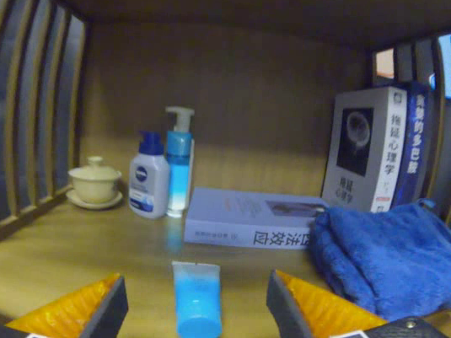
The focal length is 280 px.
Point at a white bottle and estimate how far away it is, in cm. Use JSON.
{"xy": [148, 176], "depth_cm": 38.8}
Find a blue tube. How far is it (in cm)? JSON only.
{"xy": [196, 303], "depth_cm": 17.3}
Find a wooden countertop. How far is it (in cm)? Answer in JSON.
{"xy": [60, 257], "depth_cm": 25.8}
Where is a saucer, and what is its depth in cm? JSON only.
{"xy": [95, 203], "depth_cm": 40.6}
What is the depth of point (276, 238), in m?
0.327
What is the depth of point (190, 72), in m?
0.446
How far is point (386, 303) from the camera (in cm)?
15.1
